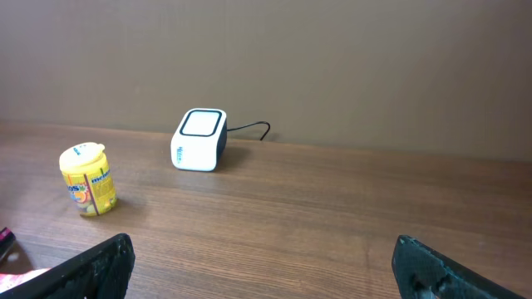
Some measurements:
The camera depth at the can @ (84, 164) is 36 centimetres.
The physical length of the can @ (84, 164) comes to roughly 10 centimetres.
